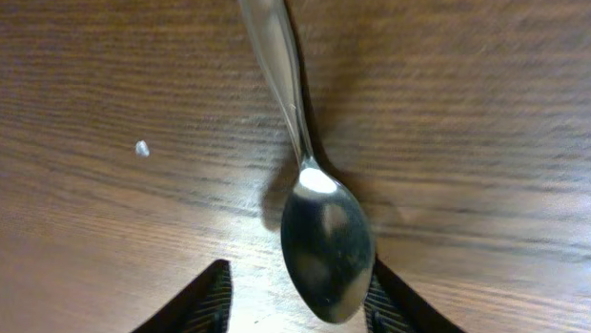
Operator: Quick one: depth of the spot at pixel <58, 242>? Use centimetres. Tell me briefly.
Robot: 16.1 centimeters from the camera.
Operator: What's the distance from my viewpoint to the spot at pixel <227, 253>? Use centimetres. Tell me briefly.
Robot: I'd say 11.7 centimeters.
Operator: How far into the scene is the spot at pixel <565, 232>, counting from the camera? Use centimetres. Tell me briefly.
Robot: About 7.0 centimeters.
